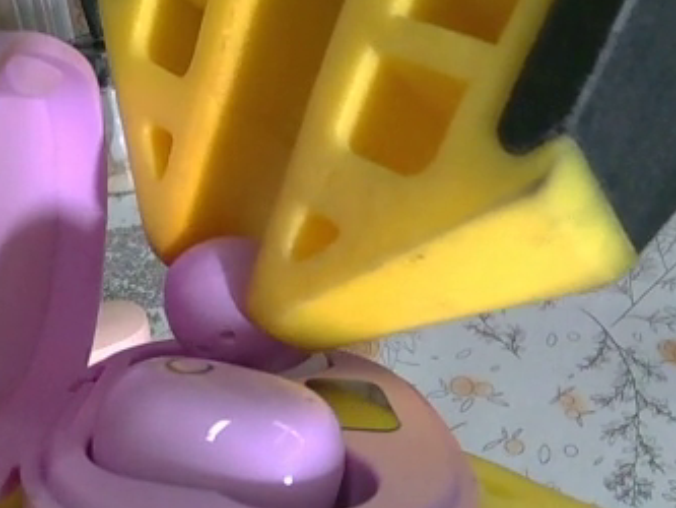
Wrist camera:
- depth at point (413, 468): 6.7cm
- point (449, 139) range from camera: 6.8cm
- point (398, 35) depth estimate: 7.1cm
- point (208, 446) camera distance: 6.1cm
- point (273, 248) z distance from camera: 8.1cm
